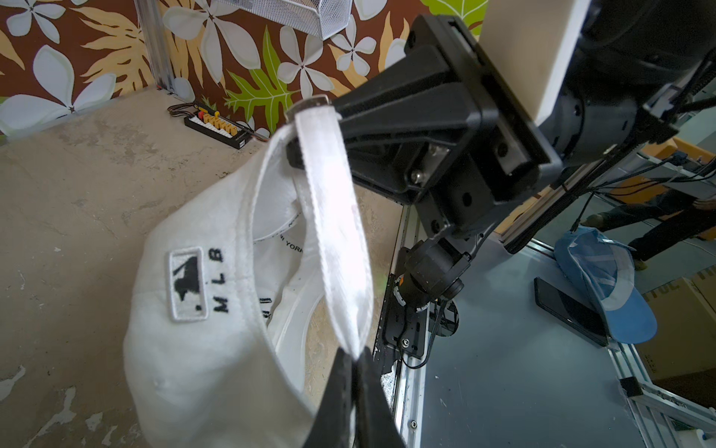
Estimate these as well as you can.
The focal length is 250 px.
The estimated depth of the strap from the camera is 86 mm.
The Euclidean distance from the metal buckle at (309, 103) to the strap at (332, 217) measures 48 mm.
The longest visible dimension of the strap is 88 mm.
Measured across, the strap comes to 16 mm.
